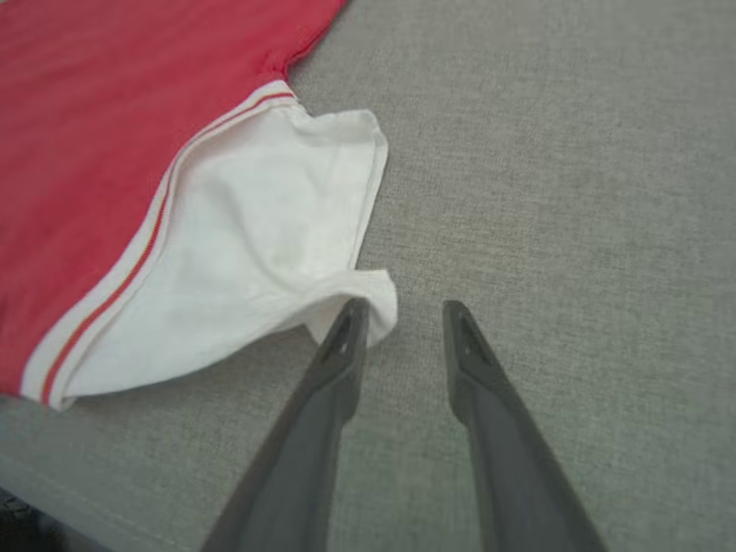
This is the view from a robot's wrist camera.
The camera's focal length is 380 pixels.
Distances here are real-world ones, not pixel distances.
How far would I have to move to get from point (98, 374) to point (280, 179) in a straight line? 0.104 meters.
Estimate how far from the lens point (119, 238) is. 0.171 meters.
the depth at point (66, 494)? 0.147 meters.
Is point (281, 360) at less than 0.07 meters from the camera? No.
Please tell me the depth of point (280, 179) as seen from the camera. 0.165 meters.
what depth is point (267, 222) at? 0.156 meters.
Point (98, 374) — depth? 0.148 meters.
